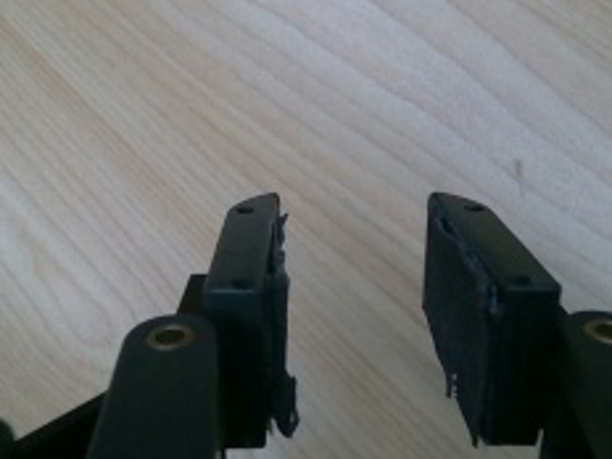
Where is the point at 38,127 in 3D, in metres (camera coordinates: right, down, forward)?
(-0.078, -0.030, 0.165)

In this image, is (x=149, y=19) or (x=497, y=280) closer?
(x=497, y=280)

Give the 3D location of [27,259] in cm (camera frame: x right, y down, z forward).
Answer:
(-7.7, 0.8, 15.8)

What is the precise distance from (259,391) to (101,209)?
10.0 centimetres

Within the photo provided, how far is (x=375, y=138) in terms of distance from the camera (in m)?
0.15

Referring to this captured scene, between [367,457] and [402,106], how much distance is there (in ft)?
0.30

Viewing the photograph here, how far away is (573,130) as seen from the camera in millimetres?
150

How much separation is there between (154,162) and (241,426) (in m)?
0.10

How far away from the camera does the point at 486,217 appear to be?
9.0 cm

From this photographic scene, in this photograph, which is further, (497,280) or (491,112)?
(491,112)

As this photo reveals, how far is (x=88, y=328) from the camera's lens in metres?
0.15

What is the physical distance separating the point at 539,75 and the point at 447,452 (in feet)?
0.33

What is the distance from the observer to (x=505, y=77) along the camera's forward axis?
154 millimetres

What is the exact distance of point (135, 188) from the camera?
0.16 metres

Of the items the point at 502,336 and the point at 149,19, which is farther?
the point at 149,19

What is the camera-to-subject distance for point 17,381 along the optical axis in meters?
0.15

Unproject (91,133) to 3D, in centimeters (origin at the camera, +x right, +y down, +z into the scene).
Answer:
(-6.2, -2.8, 16.3)

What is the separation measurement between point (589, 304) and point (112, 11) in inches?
6.15

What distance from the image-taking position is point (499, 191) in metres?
0.15

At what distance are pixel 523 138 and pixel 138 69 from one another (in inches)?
4.33

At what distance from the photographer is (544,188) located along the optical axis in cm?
14.8
